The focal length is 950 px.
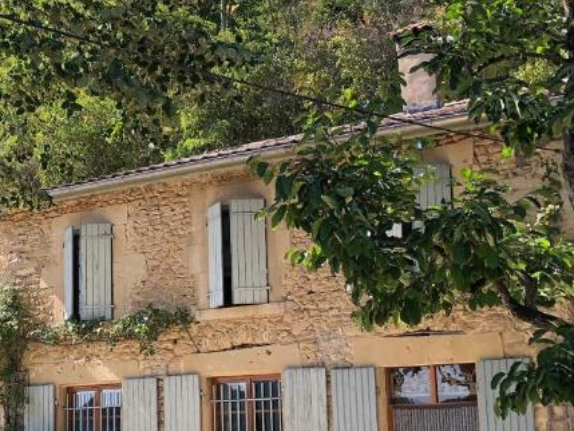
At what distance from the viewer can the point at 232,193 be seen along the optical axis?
11542 mm

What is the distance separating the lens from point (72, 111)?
700 cm

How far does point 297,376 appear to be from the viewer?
1074 centimetres

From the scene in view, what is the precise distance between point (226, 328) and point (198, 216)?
4.74 feet

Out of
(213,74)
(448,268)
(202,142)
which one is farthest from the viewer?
(202,142)

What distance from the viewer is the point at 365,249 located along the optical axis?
493cm

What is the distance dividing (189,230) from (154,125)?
17.1ft

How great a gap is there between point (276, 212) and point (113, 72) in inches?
64.4

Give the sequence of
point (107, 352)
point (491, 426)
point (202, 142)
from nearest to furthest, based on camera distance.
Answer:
point (491, 426)
point (107, 352)
point (202, 142)

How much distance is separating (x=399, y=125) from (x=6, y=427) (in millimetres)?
6432

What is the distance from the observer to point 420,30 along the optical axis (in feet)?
18.9

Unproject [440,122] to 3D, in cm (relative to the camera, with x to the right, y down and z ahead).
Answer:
(158, -95, 1041)

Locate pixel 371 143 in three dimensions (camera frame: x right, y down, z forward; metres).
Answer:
(0.49, -0.42, 5.94)

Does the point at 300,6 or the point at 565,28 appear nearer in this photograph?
the point at 565,28

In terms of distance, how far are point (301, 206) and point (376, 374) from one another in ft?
18.6

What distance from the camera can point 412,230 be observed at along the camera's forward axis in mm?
5405

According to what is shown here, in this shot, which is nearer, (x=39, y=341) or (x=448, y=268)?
(x=448, y=268)

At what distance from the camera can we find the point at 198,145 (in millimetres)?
18162

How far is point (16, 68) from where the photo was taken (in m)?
7.86

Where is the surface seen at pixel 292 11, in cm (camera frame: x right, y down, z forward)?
(6, -418, 2025)

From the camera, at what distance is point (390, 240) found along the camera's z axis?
5.19 m

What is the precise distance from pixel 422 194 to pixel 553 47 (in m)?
4.65

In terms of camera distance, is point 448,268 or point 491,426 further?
point 491,426
